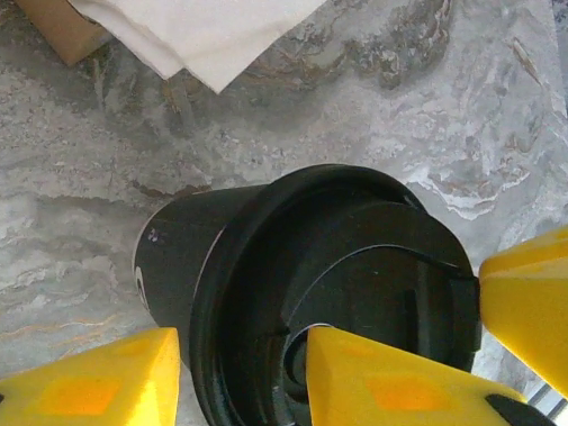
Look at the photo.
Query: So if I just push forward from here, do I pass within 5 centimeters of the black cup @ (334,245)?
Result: yes
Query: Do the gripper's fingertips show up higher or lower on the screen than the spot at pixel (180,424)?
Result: The gripper's fingertips are higher in the picture.
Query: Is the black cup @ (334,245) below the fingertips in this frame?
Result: No.
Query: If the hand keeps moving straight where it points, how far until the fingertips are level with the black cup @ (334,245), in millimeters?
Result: Still 21 millimeters.
